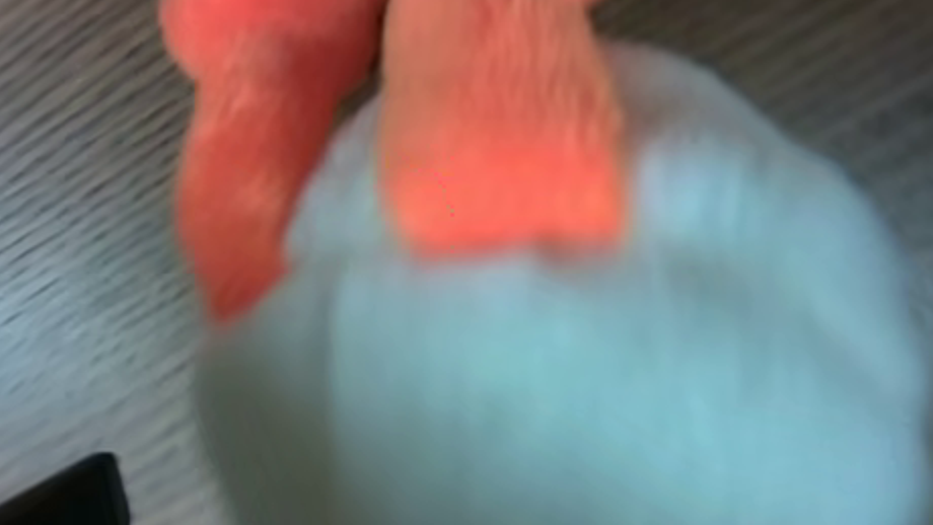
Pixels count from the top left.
The arm's lateral step to align the jaws with the orange-and-white plush located at 532,428 is 0.3 in right.
The gripper-frame vertical offset from the gripper line to the orange-and-white plush located at 532,428 comes out to 1.1 in up.
